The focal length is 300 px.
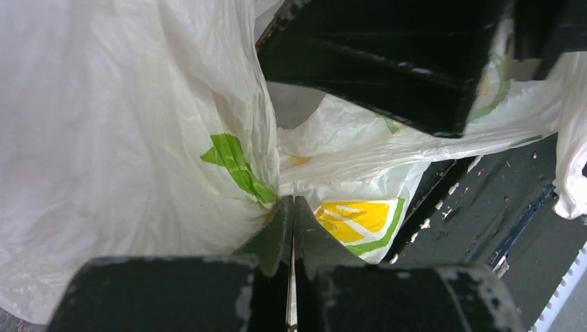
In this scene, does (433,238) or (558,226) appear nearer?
(433,238)

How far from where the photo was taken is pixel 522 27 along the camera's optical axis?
0.08 m

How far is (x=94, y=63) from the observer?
13.5 centimetres

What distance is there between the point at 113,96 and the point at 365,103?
0.377 feet

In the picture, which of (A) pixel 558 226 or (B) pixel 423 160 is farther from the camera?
(A) pixel 558 226

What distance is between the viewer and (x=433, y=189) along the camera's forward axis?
205 millimetres

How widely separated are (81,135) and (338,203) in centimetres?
12.5

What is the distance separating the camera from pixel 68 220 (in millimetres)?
138

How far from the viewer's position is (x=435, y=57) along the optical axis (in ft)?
0.26

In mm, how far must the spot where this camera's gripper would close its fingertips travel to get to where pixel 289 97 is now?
69

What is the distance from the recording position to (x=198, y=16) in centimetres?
12.8

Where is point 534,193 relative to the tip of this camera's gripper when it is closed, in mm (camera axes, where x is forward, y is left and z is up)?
(75, -181, -1)

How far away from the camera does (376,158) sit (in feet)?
0.46

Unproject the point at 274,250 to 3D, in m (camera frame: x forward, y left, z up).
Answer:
(0.083, 0.007, -0.023)

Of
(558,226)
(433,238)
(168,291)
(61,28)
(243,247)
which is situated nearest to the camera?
(168,291)

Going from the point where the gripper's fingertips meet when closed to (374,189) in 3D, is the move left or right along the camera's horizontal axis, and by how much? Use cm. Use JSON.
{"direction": "right", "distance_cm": 3.9}

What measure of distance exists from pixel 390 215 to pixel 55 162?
0.532 feet

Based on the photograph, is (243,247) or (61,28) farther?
(61,28)

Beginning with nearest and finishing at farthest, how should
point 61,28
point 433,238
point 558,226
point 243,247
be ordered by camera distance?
point 243,247 → point 61,28 → point 433,238 → point 558,226

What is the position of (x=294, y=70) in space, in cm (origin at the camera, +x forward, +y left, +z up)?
(10.9, 0.1, 3.5)

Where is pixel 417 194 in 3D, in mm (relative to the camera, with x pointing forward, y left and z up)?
(202, -80, -18)

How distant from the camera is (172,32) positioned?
0.13 metres

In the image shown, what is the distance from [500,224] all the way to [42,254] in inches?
10.81

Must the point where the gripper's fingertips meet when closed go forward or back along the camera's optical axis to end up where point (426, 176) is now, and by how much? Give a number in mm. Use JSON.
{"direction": "forward", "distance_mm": 55}

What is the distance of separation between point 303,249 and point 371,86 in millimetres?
59

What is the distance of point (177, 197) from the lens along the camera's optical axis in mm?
144

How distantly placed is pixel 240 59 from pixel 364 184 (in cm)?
8.0
